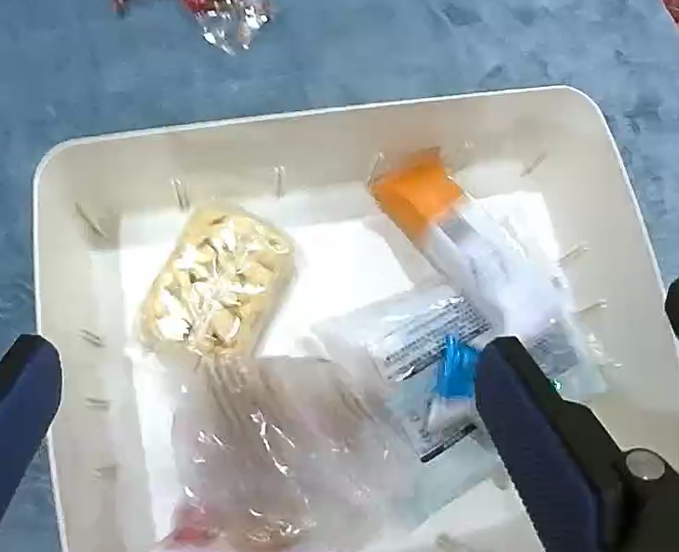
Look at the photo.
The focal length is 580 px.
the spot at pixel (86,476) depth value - 251 millimeters
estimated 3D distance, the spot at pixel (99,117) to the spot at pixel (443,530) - 343 millimeters
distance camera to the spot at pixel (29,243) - 321 millimeters
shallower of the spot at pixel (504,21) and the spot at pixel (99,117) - The spot at pixel (99,117)
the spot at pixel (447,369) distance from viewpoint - 299 millimeters
